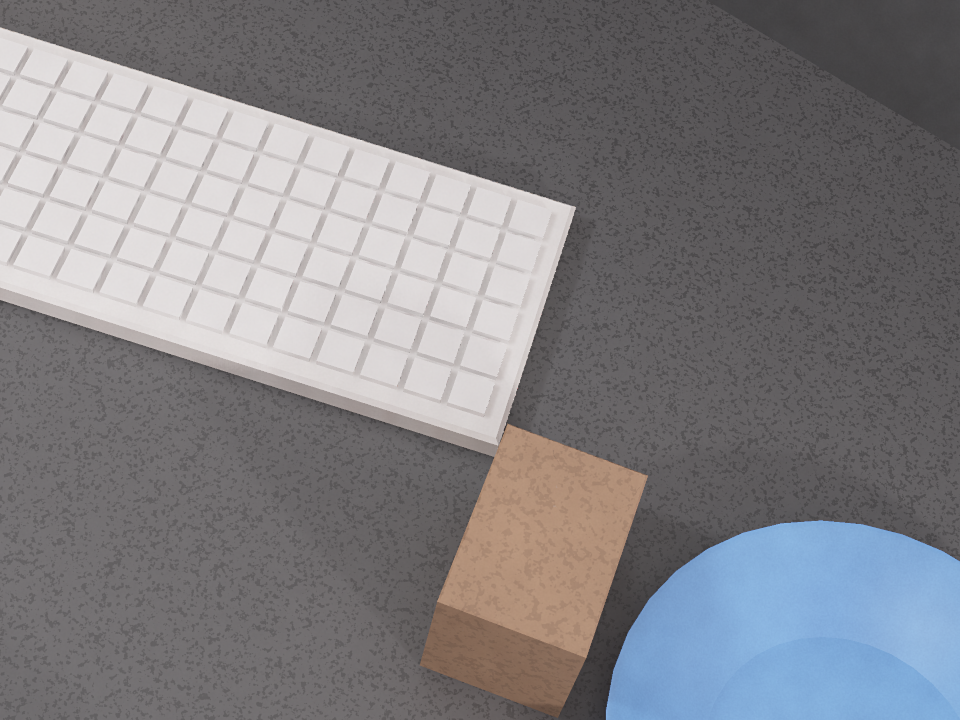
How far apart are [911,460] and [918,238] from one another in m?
0.120

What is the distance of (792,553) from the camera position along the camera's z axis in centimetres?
74.1

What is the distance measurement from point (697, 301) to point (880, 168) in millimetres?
127

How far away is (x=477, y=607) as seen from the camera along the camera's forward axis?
2.176ft

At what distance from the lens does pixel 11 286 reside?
0.765 metres

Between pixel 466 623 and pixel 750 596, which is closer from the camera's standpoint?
pixel 466 623

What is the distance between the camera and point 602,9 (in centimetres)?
90.8

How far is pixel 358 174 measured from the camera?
0.814 m

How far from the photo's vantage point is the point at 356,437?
30.10 inches

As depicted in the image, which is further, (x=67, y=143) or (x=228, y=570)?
(x=67, y=143)

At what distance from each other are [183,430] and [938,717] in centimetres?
32.5

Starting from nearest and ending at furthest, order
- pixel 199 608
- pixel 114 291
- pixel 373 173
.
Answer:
pixel 199 608
pixel 114 291
pixel 373 173

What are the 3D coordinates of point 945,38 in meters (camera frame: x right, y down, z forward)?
(0.215, -0.148, 0.848)

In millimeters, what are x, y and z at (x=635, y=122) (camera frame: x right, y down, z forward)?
(74, -113, 873)

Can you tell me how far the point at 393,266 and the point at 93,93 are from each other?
15.8cm

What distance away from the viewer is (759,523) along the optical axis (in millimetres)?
769

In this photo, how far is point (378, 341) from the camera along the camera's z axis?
0.772 m

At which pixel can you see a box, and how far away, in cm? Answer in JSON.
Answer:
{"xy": [533, 571], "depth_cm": 67.4}
